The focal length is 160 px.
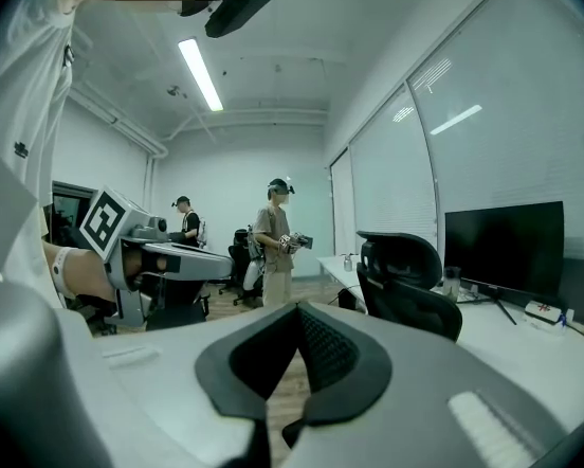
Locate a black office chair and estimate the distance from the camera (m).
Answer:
(414,276), 0.370 m

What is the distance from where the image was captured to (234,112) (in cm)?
265.9

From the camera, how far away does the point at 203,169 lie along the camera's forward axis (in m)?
3.030

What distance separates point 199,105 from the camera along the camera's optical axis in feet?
7.336

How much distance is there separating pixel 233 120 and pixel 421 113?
10.983 feet

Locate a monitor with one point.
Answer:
(505, 249)

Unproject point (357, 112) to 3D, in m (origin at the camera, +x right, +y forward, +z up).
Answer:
(0.862, 1.718, 1.611)

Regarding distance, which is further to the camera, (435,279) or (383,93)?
(383,93)

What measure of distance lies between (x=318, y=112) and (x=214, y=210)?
9.835 feet

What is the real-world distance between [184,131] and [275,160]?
7.482 ft

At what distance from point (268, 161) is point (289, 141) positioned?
2.184ft

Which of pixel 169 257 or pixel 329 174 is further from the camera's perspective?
pixel 329 174

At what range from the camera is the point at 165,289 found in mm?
165

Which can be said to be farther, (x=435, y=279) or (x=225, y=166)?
(x=225, y=166)

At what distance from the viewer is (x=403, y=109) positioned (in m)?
0.981

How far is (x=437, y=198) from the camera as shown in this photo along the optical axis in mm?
864

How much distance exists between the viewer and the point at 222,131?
301.2 cm

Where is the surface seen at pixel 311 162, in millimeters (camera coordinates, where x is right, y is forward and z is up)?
(419, 3259, 1545)

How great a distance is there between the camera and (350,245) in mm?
2398
